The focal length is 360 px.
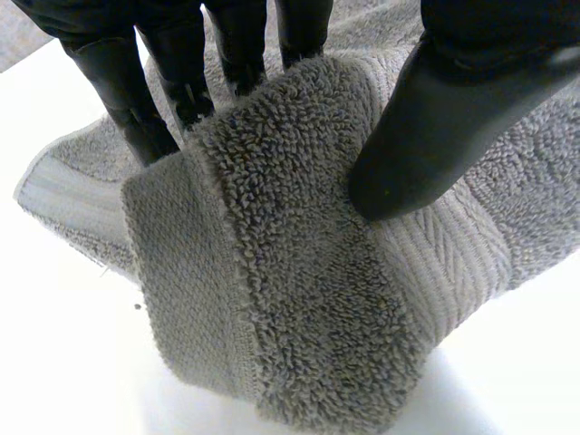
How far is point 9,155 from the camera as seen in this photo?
37.8 cm

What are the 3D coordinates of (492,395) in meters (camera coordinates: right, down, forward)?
(0.097, 0.084, 0.169)

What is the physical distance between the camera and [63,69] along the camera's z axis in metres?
0.458

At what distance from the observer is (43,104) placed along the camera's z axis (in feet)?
1.378

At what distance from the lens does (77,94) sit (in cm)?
40.8

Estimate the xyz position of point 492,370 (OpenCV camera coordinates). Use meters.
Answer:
(0.100, 0.074, 0.175)

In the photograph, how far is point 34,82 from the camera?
46.2 cm

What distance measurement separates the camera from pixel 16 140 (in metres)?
0.391

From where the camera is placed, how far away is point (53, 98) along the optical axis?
421 mm

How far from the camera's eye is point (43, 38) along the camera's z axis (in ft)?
1.707

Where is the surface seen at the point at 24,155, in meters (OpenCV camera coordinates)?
(-0.280, -0.068, 0.370)

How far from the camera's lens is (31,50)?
0.520 meters
